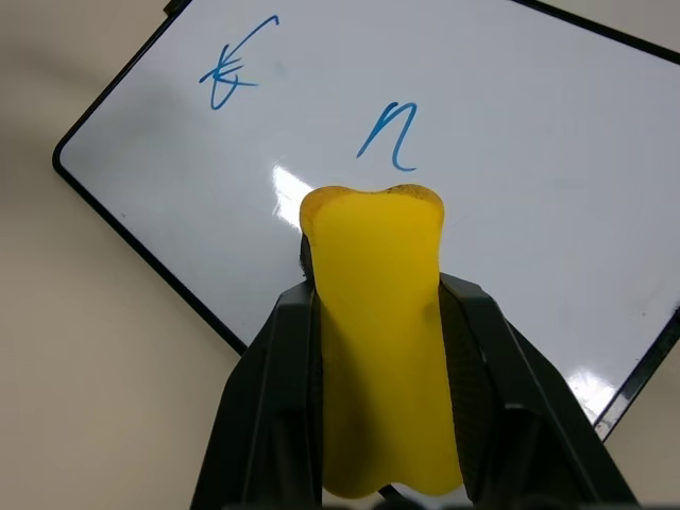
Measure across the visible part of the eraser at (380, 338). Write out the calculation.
Physical size ≈ 6.3 cm
Edge pixels: (370, 192), (391, 484)
Apparent size = √((391 − 370)² + (484 − 192)²) = 293 px
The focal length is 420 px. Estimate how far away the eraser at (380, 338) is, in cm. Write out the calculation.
Depth = focal length × physical size / apparent size = 420 × 6.3 / 293 = 9.0 cm
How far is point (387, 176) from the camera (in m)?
0.182
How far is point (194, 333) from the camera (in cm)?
18.1
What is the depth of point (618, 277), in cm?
15.4
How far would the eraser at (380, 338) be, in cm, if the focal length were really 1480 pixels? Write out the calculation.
Depth = focal length × physical size / apparent size = 1480 × 6.3 / 293 = 31.8 cm
